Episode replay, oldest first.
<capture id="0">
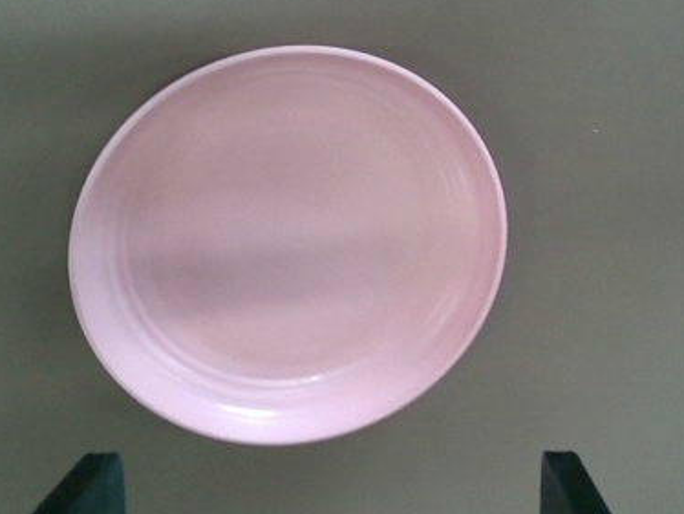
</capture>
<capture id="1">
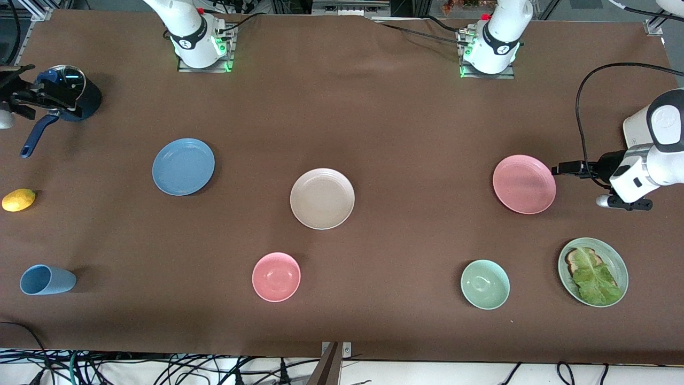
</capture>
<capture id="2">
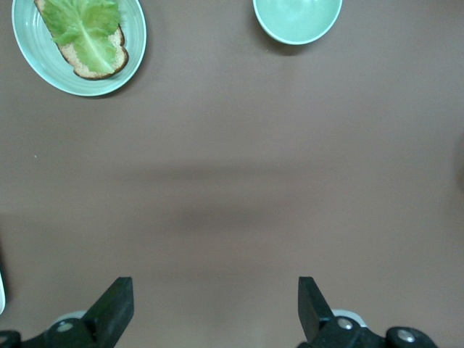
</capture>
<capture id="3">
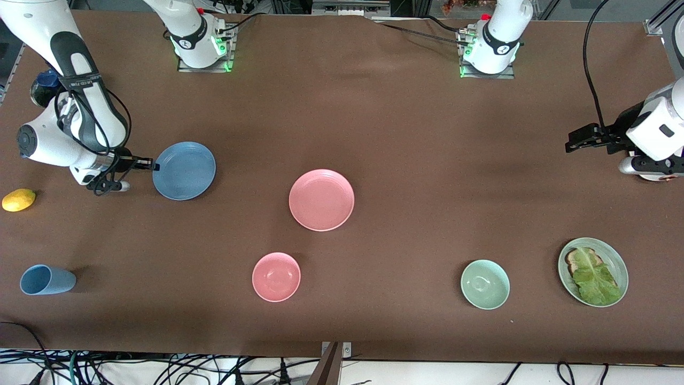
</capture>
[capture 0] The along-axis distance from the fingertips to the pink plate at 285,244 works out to 18.1 cm.
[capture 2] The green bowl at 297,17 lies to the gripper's right.
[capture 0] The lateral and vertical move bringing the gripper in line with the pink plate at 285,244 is 3.5 cm to the left and 2.5 cm up.
